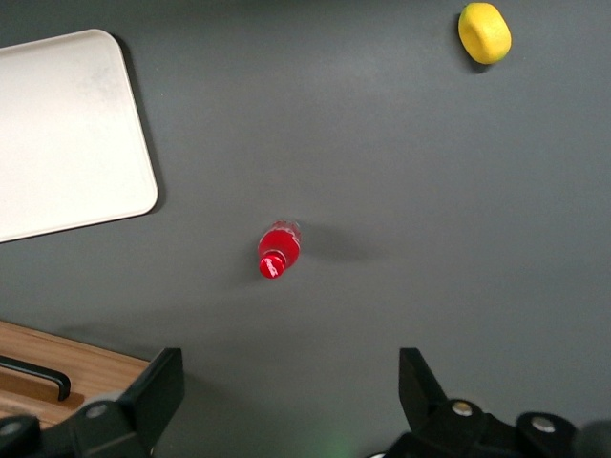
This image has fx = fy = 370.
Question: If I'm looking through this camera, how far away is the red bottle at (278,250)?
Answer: 45.2 cm

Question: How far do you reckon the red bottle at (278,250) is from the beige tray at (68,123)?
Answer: 39.1 cm

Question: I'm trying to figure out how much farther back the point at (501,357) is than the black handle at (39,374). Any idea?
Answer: 12.8 cm

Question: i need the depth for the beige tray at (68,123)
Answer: 55.4 cm

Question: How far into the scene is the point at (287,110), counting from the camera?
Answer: 55.4 cm

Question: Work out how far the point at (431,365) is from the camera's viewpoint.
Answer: 62.5 cm

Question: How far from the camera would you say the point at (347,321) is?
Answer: 61.0 cm

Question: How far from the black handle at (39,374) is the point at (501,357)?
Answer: 70.8 cm

